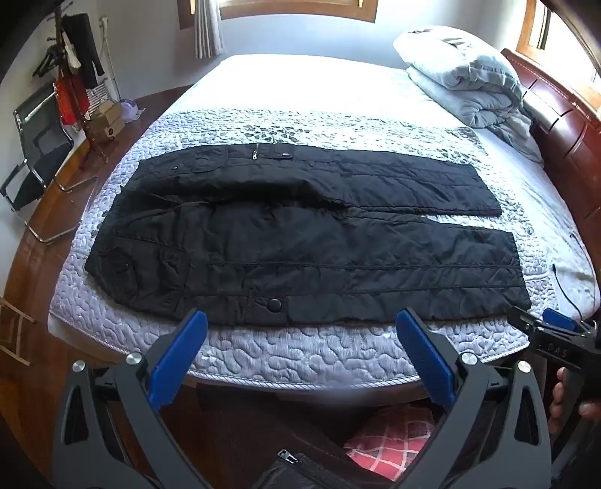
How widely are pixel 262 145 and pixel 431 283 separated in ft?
1.580

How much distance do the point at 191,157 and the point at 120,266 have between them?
1.037 ft

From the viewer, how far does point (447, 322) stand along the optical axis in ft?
1.075

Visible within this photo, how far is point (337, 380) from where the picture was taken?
285 millimetres

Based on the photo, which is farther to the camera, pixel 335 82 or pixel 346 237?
pixel 335 82

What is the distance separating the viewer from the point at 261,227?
0.388 m

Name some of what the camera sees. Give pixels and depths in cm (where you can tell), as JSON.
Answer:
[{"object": "wide bed", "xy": [308, 361], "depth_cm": 29.7}, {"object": "wooden headboard", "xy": [564, 150]}, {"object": "folded grey duvet", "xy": [469, 87]}, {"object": "folding chair", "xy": [33, 161]}, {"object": "coat rack", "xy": [64, 66]}]

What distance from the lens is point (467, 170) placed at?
1.748 feet

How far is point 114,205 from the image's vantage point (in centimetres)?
41.0

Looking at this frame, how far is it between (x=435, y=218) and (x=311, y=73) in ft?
3.246

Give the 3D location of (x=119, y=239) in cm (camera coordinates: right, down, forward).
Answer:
(-35.3, -1.8, 35.1)

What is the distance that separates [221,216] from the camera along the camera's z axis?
397 millimetres

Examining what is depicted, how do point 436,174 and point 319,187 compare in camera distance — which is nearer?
point 319,187

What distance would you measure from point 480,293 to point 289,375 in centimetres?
37.8

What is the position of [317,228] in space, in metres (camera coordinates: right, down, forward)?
(0.029, -0.034, 0.393)

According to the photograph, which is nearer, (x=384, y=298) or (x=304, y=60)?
(x=384, y=298)

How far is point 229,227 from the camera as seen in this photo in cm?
38.5

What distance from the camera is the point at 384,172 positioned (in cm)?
48.9
